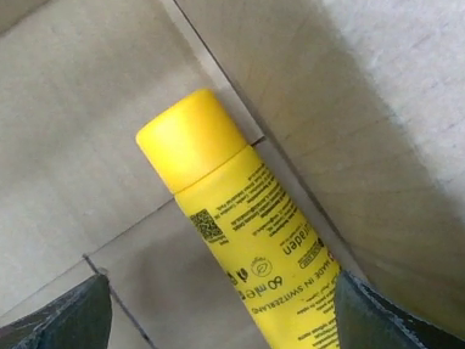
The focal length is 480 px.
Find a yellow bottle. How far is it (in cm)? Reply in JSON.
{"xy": [278, 263], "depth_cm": 14.3}
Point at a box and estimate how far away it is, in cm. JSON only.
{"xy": [424, 80], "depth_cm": 7.2}
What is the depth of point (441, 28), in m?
0.072
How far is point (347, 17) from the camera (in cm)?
7.0
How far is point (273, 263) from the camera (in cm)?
14.3
